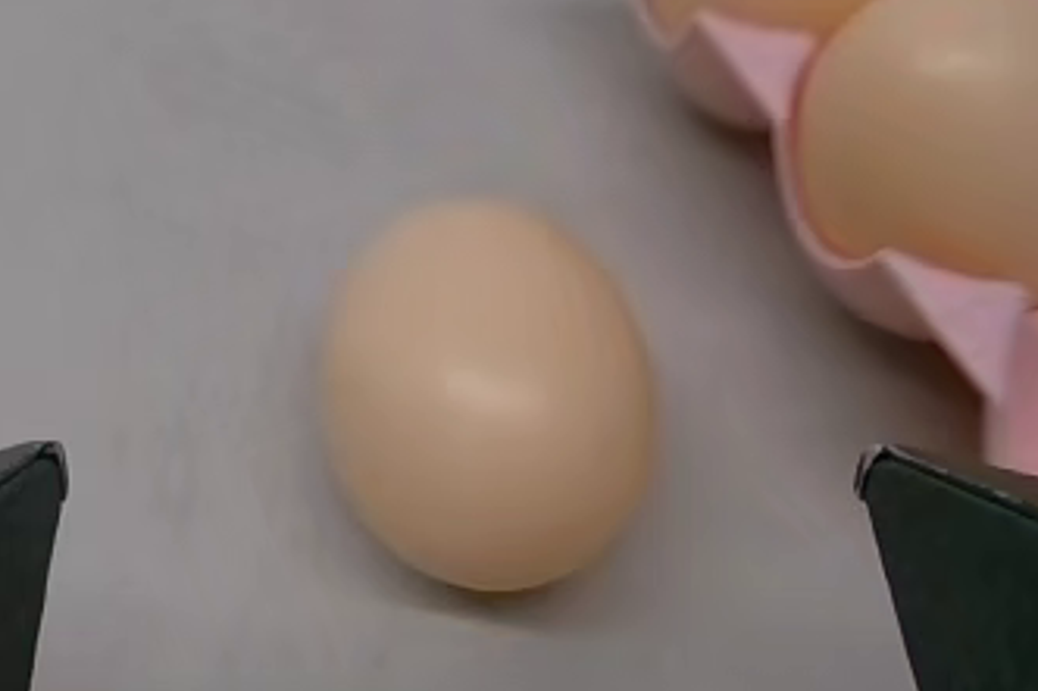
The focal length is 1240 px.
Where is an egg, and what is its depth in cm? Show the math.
Location: (489, 373)
Opposite edges: (489, 201), (489, 589)
Apparent size = 589 − 201 = 388 px
True size ≈ 4.5 cm
Distance = focal length × true size ÷ apparent size = 1240 × 4.5 ÷ 388 = 14.4 cm
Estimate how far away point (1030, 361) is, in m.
0.145
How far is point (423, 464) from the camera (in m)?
0.134
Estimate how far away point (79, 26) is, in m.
0.218
